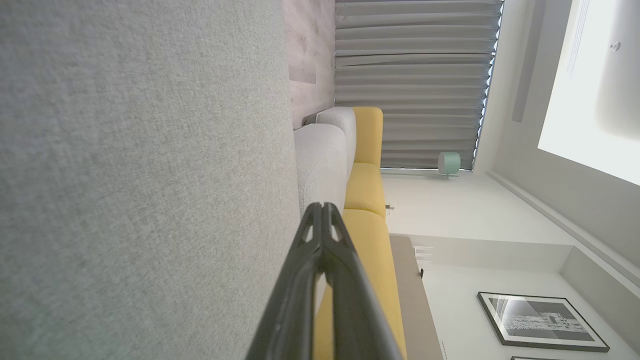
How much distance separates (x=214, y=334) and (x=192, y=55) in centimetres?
18.8

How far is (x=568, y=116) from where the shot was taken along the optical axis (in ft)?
7.405

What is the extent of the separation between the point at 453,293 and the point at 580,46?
2587 millimetres

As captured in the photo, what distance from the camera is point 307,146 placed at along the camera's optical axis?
2.896 ft

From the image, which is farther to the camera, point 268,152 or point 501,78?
point 501,78

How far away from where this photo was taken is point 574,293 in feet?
5.433

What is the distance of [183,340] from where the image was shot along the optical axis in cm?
14.3

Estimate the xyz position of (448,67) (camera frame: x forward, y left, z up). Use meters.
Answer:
(3.047, -1.637, 1.568)

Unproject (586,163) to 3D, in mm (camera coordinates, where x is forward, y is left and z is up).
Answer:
(1938, -2243, 232)

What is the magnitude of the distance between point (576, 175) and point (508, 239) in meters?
0.962

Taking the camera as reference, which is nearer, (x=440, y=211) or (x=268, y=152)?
(x=268, y=152)

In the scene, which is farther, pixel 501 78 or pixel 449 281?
pixel 501 78

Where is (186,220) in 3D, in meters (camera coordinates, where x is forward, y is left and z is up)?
(0.143, 0.079, -0.018)

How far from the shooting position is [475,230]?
2.005 metres

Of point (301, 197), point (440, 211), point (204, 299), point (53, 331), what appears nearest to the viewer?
point (53, 331)

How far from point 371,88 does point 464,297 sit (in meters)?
2.688

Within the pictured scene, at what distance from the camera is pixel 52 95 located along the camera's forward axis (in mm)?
79

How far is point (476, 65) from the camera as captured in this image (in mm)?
2987

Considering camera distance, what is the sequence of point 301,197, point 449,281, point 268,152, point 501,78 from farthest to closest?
point 501,78, point 449,281, point 301,197, point 268,152

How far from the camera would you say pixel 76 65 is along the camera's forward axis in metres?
0.085

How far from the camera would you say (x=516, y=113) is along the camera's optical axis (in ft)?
9.562

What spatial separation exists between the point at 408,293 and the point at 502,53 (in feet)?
10.486

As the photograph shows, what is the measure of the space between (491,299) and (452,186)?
155.7cm
